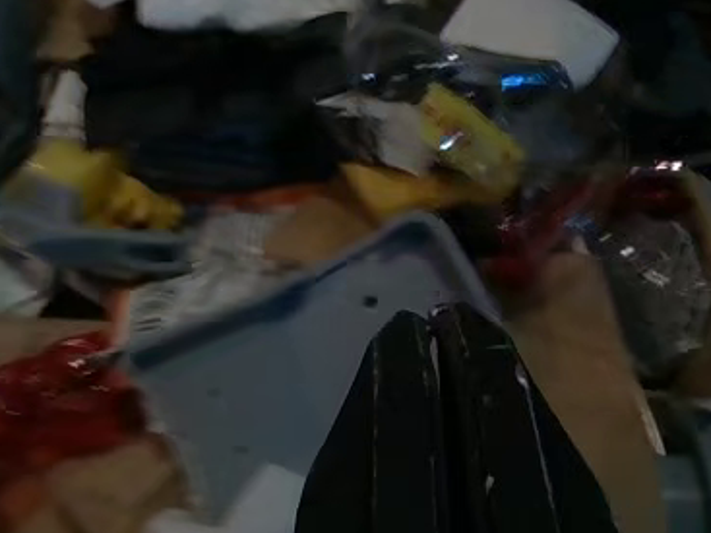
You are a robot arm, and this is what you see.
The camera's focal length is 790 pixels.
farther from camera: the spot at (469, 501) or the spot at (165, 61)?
The spot at (165, 61) is further.
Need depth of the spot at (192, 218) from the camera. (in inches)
10.4 inches or so.
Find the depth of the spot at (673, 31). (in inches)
That's 8.8 inches.
